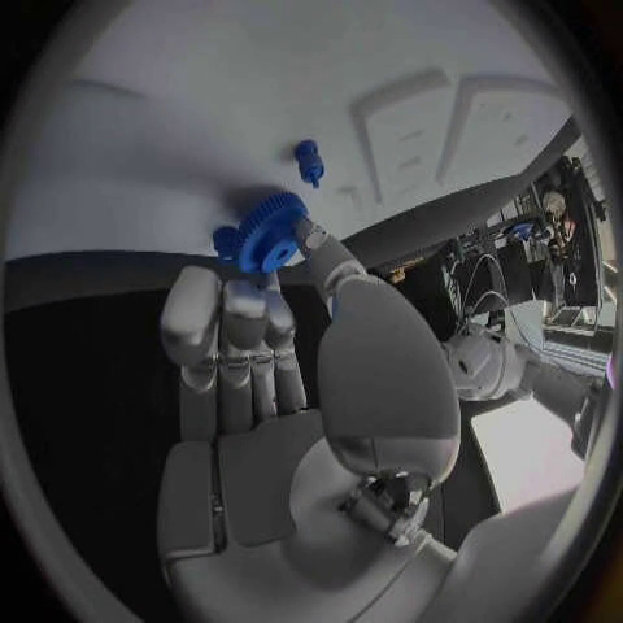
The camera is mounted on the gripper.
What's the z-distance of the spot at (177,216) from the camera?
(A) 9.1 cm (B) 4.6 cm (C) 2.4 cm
A
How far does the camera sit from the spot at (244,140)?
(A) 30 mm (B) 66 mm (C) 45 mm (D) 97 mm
B
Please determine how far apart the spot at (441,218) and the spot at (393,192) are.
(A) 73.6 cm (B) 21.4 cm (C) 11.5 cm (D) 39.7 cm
B
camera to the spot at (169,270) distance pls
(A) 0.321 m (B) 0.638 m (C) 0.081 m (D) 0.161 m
D
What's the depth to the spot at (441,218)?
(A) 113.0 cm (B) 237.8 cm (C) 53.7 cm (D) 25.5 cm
D
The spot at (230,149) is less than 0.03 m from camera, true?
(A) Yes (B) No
B
